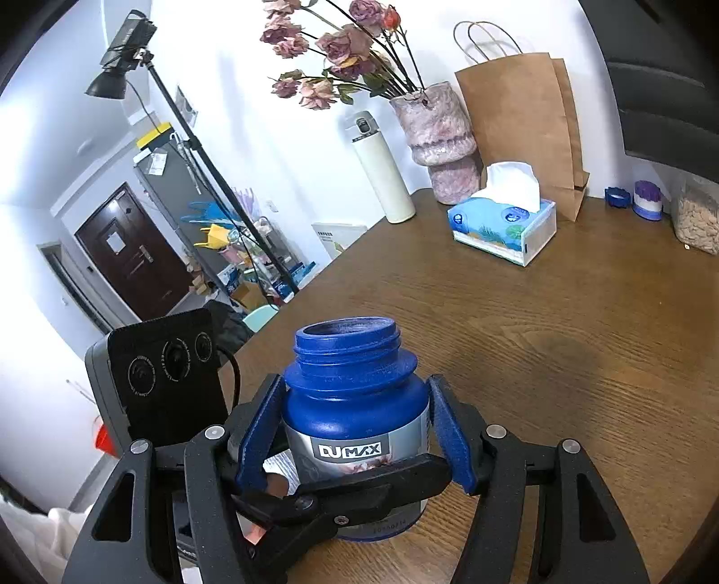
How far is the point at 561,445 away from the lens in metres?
0.061

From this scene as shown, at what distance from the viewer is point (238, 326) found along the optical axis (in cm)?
106.5

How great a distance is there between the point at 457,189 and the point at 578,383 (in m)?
0.424

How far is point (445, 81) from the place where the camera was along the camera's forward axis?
365mm

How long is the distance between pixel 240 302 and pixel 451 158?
1.988 metres

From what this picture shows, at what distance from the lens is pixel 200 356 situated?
14.0cm

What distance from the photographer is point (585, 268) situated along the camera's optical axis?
255 millimetres

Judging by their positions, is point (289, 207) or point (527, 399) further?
point (289, 207)

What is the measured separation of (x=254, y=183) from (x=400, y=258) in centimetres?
140.5

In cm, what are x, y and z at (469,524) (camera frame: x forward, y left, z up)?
(14.7, -8.7, -16.7)

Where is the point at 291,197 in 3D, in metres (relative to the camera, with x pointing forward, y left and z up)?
(1.281, 0.316, 0.540)

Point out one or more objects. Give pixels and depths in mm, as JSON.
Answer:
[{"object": "pink vase", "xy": [445, 139], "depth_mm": 407}, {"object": "jar", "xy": [354, 395], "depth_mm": 90}, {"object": "wooden table", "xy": [561, 358], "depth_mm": 206}, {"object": "white flask", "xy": [381, 170], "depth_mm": 484}]

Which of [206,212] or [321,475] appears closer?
[321,475]

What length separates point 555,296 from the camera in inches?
10.06

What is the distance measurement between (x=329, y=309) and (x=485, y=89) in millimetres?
466

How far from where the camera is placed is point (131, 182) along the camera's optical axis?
272.3 centimetres

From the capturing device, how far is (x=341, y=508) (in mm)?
72

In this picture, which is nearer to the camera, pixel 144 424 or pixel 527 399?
pixel 144 424
